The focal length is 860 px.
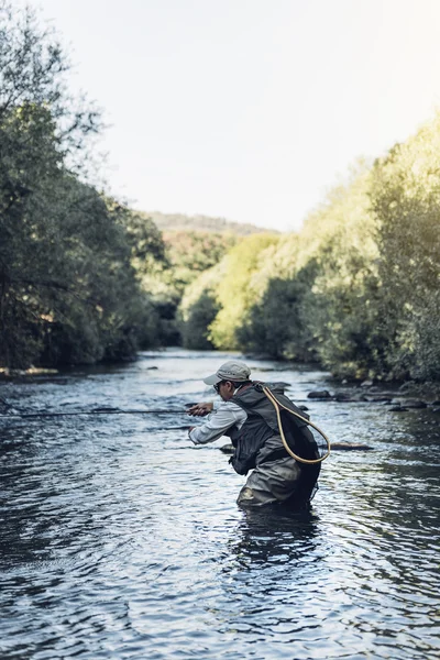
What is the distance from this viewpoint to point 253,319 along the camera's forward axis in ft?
255

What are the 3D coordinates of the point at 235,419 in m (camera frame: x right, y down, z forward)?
(0.20, 1.12, 10.77)

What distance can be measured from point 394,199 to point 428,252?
4530 millimetres

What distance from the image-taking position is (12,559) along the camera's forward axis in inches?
362

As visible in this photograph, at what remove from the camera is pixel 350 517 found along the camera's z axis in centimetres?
1116

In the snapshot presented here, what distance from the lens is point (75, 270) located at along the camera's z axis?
113ft

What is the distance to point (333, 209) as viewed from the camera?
67.5m

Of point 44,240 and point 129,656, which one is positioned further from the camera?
point 44,240

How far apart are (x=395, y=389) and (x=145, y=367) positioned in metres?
23.3

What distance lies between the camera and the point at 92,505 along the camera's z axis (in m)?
12.0

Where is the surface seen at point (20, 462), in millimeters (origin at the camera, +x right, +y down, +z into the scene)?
(-3686, 2447, 15875)

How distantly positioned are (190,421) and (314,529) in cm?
1332

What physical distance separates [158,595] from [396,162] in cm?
3393

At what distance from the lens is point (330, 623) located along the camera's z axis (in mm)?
7137

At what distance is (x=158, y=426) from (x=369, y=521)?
12.0 metres

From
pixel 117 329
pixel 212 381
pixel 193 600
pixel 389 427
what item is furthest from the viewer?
pixel 117 329

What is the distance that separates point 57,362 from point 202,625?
43.9 m

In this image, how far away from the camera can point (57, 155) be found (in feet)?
102

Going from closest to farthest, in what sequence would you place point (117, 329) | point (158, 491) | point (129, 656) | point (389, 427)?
point (129, 656) → point (158, 491) → point (389, 427) → point (117, 329)

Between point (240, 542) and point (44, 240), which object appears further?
point (44, 240)

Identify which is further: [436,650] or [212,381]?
[212,381]

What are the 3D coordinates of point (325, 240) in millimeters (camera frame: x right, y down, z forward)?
(7624, -6506, 62406)

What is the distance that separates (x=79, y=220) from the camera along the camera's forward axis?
35812 mm
